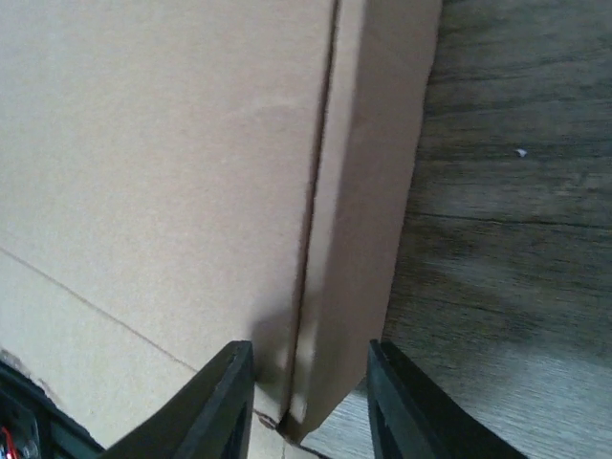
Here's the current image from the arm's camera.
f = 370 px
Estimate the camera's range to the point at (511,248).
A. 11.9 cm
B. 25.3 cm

A

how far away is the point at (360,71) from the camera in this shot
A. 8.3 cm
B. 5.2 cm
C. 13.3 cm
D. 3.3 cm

A

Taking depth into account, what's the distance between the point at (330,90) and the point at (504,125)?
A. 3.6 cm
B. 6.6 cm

B

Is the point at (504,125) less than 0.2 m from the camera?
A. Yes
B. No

A

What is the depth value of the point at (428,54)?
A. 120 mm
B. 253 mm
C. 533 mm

A

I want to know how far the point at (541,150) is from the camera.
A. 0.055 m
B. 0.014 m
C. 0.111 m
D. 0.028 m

C

